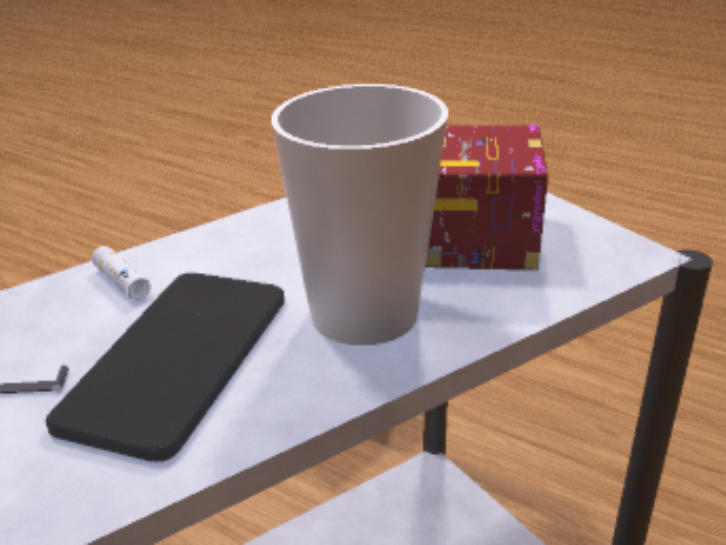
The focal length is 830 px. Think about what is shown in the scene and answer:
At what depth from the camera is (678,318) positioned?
0.502 m

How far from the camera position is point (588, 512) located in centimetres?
75.7

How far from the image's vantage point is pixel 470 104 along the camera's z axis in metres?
1.636

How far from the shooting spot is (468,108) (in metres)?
1.618

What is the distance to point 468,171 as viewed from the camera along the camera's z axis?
461mm

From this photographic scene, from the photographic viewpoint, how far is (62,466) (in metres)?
0.355

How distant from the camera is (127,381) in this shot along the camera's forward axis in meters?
0.392

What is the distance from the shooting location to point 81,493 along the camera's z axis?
341 millimetres

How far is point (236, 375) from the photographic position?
1.338 ft
